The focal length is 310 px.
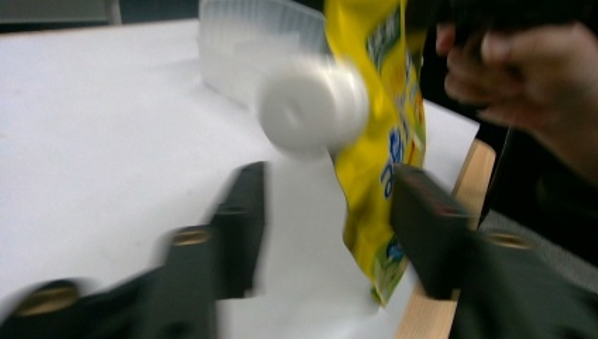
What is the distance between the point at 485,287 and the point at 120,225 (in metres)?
0.27

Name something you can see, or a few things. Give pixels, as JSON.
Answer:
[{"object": "white screw cap", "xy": [315, 106]}]

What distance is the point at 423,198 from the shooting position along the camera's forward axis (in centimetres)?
8.3

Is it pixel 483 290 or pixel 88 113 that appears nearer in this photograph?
pixel 483 290

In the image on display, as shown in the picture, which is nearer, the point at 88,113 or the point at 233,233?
the point at 233,233

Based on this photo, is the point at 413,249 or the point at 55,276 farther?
the point at 55,276

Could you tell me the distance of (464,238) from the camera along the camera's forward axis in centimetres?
7.3

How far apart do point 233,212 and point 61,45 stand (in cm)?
50.0

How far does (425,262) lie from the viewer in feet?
0.27

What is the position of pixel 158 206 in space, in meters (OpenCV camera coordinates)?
(-0.135, 0.036, 0.293)

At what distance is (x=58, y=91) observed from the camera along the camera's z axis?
1.105ft

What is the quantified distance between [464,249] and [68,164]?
30.8 cm

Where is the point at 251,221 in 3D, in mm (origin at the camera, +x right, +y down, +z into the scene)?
(-12, 13, 77)

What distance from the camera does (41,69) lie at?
0.35m

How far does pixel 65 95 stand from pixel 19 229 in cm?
20.6

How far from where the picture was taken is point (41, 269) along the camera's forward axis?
18.6 cm

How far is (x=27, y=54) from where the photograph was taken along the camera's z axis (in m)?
0.35

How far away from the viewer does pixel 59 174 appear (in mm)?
250
